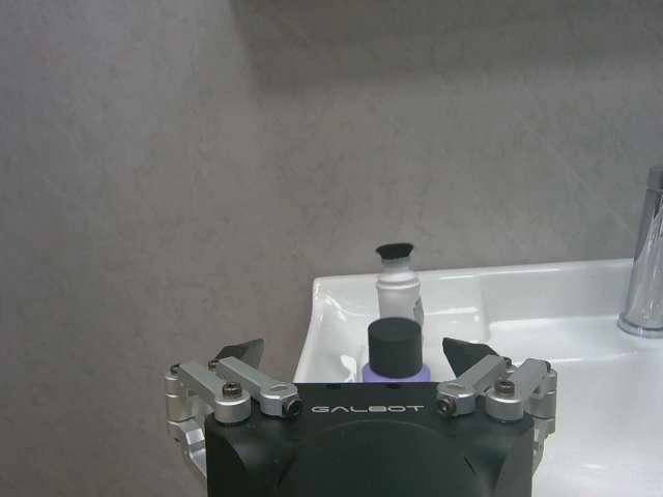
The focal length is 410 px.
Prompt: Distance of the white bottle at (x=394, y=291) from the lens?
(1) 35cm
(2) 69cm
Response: (1) 35cm

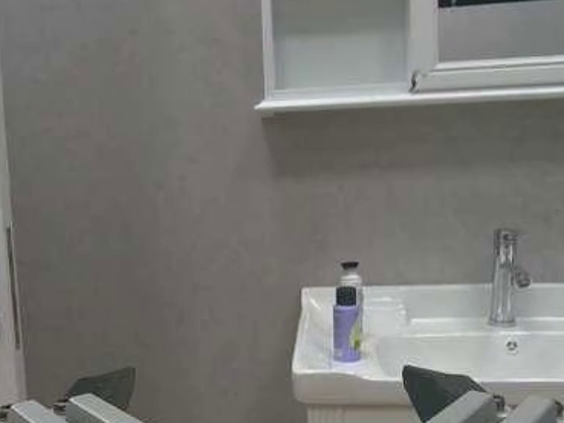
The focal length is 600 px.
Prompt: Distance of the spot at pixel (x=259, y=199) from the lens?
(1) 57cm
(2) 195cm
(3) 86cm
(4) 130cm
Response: (4) 130cm

